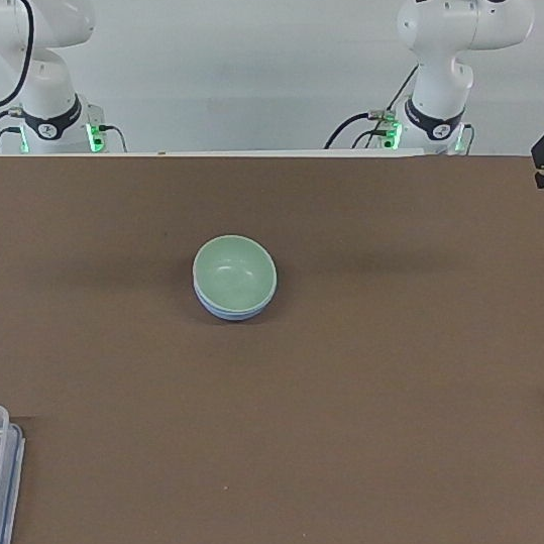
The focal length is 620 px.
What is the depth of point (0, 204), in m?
1.164
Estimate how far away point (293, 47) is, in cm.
176.9
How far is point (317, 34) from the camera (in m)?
1.733
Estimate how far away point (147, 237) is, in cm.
112.4
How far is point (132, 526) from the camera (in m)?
0.836
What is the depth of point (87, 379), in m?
0.959
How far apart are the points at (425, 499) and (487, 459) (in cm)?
11.5
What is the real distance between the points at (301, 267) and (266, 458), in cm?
34.7
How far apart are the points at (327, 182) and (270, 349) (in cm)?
39.2
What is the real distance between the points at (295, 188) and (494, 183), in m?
0.390
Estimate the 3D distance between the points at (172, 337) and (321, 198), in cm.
40.8
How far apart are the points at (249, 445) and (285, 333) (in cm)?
19.9
